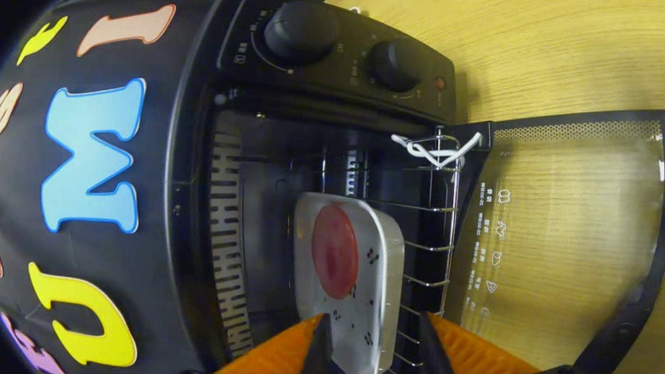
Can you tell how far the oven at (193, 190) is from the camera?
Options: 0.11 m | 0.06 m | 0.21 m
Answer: 0.11 m
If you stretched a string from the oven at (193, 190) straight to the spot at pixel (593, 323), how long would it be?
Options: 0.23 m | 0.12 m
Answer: 0.23 m
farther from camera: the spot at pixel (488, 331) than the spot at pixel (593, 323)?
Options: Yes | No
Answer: Yes
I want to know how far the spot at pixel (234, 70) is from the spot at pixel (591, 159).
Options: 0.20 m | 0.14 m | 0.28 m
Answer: 0.20 m
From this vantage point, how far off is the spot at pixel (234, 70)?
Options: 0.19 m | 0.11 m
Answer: 0.11 m
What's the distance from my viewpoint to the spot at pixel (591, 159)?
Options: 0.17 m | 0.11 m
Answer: 0.11 m
